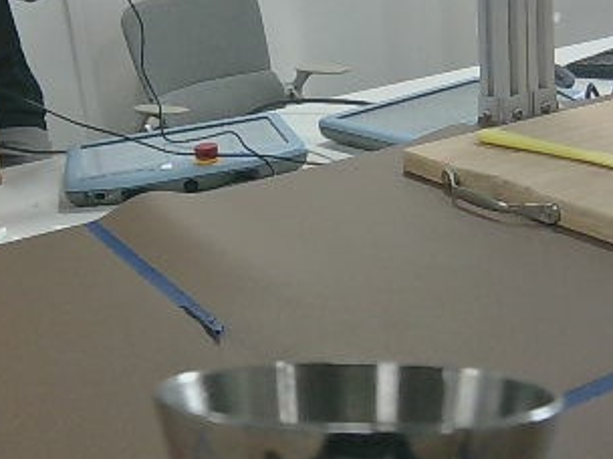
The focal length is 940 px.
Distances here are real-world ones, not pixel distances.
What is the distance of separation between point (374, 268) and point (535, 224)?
0.12m

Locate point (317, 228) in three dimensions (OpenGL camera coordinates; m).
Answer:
(0.007, 0.001, -0.631)

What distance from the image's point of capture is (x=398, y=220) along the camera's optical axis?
2.059 feet

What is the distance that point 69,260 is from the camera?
62.1 centimetres

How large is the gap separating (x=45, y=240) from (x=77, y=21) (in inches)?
79.15

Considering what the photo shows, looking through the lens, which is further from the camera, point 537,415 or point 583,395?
point 583,395

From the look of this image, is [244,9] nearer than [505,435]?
No

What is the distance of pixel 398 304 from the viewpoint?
502 mm

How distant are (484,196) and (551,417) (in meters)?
0.42

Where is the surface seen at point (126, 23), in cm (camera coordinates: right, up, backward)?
(-46.2, 53.0, -238.2)

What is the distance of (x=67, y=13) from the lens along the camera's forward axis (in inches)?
99.25

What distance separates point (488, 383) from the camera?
0.841 feet

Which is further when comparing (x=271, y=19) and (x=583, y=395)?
(x=271, y=19)

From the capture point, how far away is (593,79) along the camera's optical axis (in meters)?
1.49

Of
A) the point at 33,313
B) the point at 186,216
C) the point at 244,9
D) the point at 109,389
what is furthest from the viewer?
the point at 244,9

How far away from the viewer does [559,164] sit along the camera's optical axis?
653 millimetres

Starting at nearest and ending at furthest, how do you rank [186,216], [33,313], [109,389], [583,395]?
[583,395] < [109,389] < [33,313] < [186,216]

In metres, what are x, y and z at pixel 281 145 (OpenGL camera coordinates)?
(-0.031, 0.104, -1.163)

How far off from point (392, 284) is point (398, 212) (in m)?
0.13

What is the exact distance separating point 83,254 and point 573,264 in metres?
0.32

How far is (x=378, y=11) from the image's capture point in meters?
3.03

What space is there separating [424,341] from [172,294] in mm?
162

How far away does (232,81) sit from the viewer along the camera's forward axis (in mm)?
2534
